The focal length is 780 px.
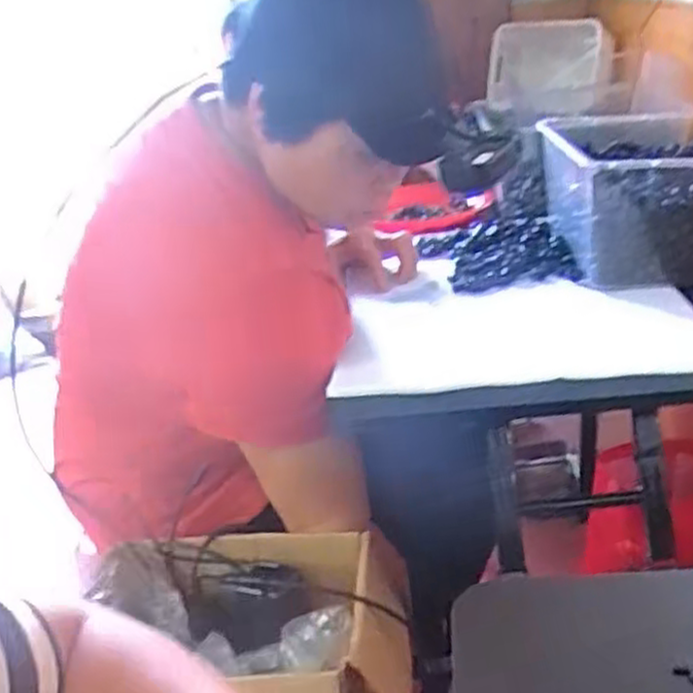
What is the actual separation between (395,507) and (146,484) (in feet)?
0.90

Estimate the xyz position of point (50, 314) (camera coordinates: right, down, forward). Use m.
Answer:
(-0.963, -0.100, 2.631)

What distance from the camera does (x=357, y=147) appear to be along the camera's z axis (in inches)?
27.46

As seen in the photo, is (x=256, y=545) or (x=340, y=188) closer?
(x=340, y=188)

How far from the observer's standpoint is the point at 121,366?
81.1 cm

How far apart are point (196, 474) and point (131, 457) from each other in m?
0.07

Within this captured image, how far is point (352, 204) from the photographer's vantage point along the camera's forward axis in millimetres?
757

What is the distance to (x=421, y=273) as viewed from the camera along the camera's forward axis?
1023 mm

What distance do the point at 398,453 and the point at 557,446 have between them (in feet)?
3.98

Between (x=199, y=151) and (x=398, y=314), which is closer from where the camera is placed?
(x=199, y=151)

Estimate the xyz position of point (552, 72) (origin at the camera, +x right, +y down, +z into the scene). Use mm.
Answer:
(588, -779, 2244)

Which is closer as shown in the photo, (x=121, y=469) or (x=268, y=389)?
(x=268, y=389)

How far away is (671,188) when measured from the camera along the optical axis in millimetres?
867

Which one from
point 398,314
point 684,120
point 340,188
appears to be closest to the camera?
point 340,188

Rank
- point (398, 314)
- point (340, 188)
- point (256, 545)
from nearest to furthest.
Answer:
point (340, 188), point (256, 545), point (398, 314)

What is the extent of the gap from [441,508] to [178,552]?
0.920 feet

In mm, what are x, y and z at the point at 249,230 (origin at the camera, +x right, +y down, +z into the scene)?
(-90, -107, 742)

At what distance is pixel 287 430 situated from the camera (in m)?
0.77

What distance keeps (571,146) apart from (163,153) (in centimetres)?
61.6

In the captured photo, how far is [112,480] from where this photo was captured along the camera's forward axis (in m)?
0.87

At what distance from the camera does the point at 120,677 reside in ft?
0.95

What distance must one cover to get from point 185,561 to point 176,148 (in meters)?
0.41

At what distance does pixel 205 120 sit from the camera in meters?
0.76
